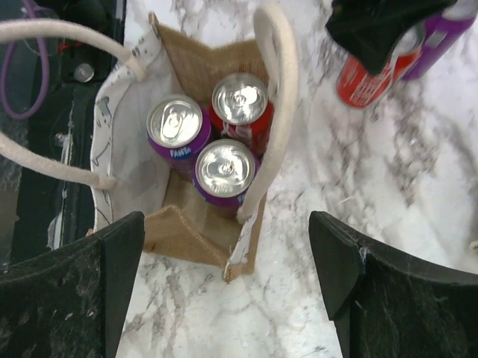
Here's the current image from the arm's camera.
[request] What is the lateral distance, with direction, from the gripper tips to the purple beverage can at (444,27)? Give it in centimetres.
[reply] right 22.6 centimetres
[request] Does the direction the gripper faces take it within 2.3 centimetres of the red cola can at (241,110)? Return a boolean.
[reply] false
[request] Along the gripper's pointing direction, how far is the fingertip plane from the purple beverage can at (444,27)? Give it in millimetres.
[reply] 236 millimetres
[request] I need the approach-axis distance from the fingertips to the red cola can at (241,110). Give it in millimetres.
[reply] 149 millimetres
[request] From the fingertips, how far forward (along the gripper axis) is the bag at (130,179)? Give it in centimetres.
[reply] 10.4 centimetres
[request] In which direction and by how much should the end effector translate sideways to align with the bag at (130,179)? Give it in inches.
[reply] left 3.9 inches
